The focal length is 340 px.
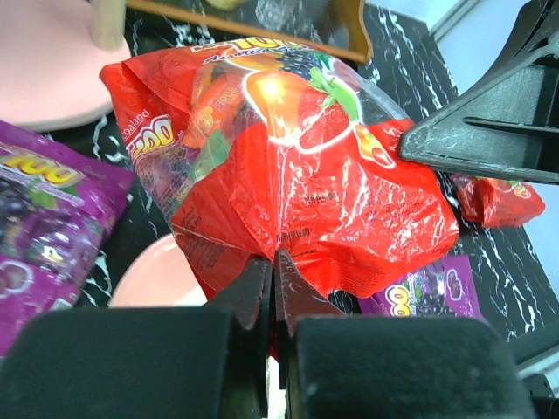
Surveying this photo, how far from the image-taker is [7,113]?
30.0 centimetres

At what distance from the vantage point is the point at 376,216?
15.5 cm

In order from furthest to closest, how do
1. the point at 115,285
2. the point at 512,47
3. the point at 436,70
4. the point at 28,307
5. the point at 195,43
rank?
the point at 436,70 → the point at 195,43 → the point at 115,285 → the point at 28,307 → the point at 512,47

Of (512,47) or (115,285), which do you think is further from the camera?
(115,285)

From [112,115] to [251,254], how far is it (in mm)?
326

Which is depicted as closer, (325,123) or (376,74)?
(325,123)

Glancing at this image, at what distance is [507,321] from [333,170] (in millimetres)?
119

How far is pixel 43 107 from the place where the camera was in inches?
12.40

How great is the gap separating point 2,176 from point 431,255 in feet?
0.94

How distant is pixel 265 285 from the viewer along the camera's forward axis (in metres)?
0.10

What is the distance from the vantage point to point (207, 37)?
48.1 cm

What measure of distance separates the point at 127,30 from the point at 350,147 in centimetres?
40.6

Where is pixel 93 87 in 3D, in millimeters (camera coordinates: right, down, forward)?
(-192, -128, 344)

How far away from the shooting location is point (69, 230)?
249 millimetres

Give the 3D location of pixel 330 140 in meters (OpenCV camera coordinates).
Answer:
(0.022, -0.032, 0.152)

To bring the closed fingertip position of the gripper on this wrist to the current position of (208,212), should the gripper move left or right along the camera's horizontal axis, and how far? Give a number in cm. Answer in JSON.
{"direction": "left", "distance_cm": 2.7}

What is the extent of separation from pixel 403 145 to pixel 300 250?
0.08m

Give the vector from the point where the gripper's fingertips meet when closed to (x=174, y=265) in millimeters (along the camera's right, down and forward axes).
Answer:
(-102, 32, 182)

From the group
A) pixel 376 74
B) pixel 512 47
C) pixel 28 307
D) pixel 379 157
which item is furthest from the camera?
pixel 376 74

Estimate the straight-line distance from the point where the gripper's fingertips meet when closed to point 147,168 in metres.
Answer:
0.08

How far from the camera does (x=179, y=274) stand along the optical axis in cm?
33.1

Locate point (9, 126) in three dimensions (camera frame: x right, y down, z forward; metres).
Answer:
(-0.232, -0.074, 0.288)

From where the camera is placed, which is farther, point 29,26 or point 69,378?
point 29,26

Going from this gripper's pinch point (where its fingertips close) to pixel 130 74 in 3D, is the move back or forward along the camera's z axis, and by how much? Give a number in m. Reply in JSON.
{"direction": "forward", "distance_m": 0.027}

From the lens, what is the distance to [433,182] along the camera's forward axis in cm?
17.5

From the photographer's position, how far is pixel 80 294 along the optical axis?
0.30m

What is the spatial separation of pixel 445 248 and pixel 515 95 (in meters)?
0.08
